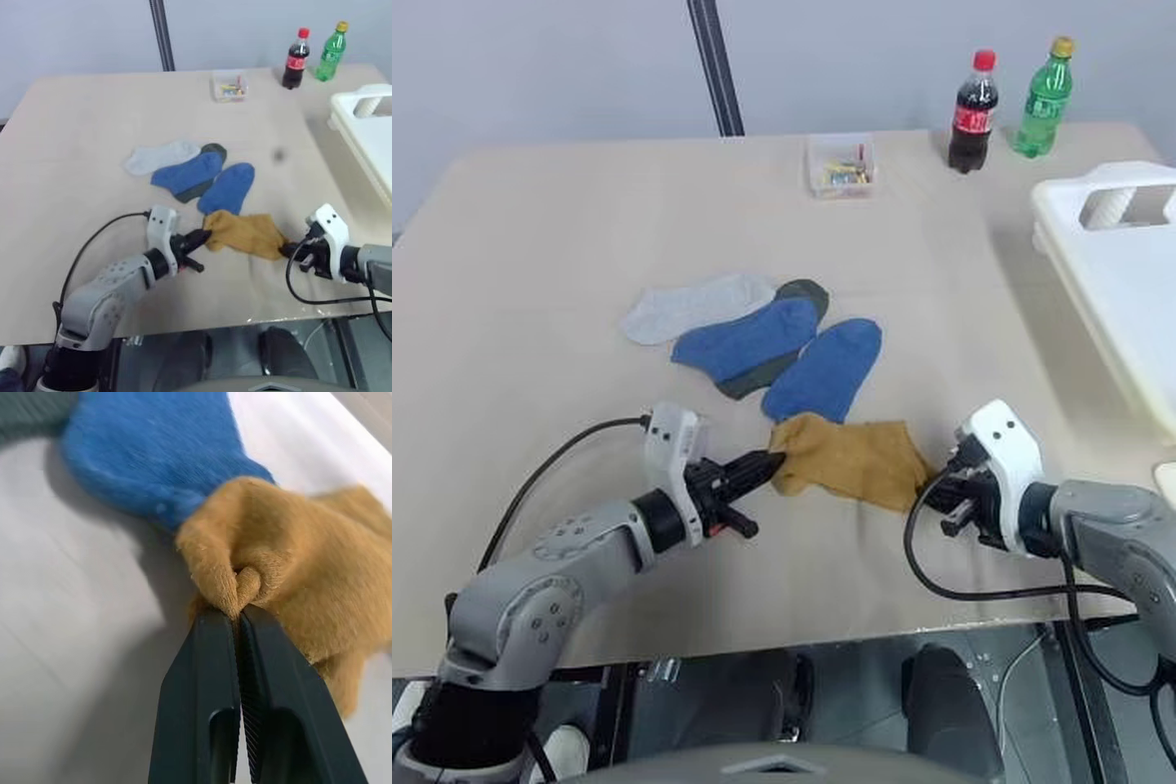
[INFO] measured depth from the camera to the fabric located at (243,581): 94 mm.
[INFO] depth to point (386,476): 277 mm.
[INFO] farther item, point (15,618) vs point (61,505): Point (61,505).
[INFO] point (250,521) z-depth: 106 mm.
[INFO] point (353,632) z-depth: 100 mm.
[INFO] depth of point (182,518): 109 mm.
